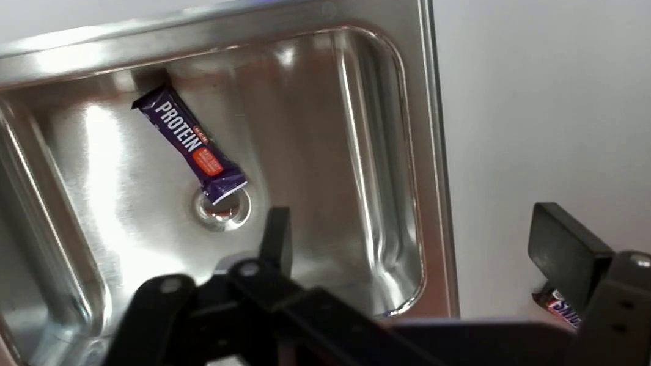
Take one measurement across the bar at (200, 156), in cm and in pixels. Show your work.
Actual size: about 13.9 cm
Endpoints: (148, 92), (231, 194)
Size in pixels = sqrt((231 - 148)^2 + (194 - 92)^2) = 132 px
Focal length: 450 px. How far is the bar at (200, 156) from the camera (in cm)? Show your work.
Distance from the camera = focal length * actual size / size in pixels = 450 * 13.9 / 132 = 47.4 cm
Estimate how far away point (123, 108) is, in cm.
48.0
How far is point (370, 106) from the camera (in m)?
0.476
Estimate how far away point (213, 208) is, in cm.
52.9
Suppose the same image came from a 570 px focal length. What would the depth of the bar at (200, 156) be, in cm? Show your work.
Distance from the camera = focal length * actual size / size in pixels = 570 * 13.9 / 132 = 60.0 cm
